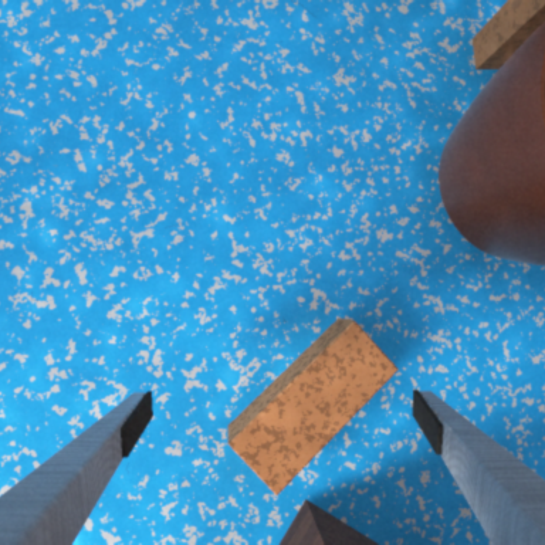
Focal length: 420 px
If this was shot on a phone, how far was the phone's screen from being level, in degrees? 7 deg
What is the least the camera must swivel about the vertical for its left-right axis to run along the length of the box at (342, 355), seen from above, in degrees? 43 deg
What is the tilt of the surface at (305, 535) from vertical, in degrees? 0 deg
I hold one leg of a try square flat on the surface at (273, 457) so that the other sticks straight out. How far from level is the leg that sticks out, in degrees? 90 deg
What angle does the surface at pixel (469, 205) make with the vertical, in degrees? 10 deg
